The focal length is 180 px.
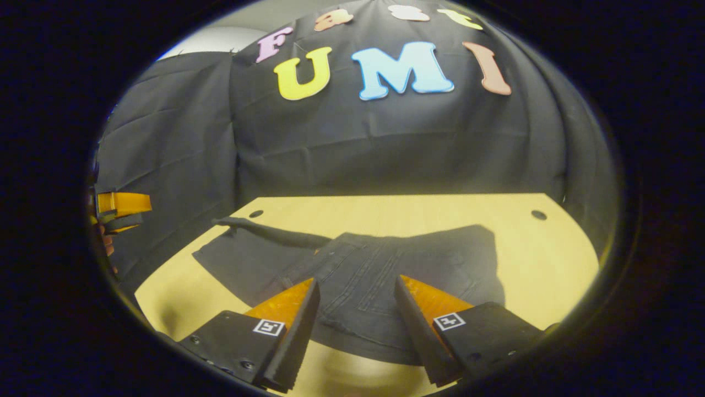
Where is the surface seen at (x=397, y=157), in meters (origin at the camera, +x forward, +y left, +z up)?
(0.530, -0.137, 0.160)

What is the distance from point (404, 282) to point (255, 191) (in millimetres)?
861

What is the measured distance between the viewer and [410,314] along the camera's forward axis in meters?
0.09

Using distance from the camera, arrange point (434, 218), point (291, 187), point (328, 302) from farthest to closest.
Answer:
point (291, 187)
point (434, 218)
point (328, 302)

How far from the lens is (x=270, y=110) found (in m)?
0.59

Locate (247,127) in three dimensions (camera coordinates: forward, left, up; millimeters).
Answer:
(639, 487, 391)

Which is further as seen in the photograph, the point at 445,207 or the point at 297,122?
the point at 297,122

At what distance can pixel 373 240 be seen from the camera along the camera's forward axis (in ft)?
0.94

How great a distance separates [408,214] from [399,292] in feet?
0.84

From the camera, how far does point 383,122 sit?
496 millimetres

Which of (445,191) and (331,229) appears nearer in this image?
(331,229)

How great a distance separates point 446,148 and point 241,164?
90.3 cm

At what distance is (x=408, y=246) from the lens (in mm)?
257

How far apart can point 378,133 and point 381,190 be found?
0.21 metres

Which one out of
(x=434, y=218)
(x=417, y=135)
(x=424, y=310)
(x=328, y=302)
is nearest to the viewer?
(x=424, y=310)

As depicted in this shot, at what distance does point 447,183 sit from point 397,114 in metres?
0.29

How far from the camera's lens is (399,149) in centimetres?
51.6

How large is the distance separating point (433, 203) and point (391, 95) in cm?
39.7

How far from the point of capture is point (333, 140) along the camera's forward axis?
570 mm

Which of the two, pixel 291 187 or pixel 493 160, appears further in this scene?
pixel 291 187

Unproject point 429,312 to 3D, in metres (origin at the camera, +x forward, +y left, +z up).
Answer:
(0.079, -0.045, -0.074)

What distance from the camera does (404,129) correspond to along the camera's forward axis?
0.49 meters

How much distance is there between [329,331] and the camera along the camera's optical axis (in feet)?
0.42
